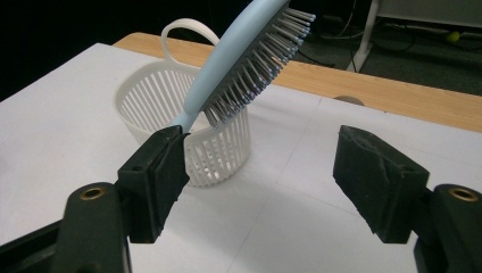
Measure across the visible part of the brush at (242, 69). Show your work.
Physical span ≈ 3.9 cm
Edges: (214, 50), (265, 85)
Span in pixels = √((265 − 214)² + (85 − 50)²) = 62 px
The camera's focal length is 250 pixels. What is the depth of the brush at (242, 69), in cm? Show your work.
Distance = focal length × physical span ÷ span in pixels = 250 × 3.9 ÷ 62 = 15.7 cm
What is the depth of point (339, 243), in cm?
21.4
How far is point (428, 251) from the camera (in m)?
0.064
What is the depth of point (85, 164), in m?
0.316
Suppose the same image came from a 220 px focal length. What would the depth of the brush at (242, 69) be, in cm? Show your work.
Distance = focal length × physical span ÷ span in pixels = 220 × 3.9 ÷ 62 = 13.8 cm
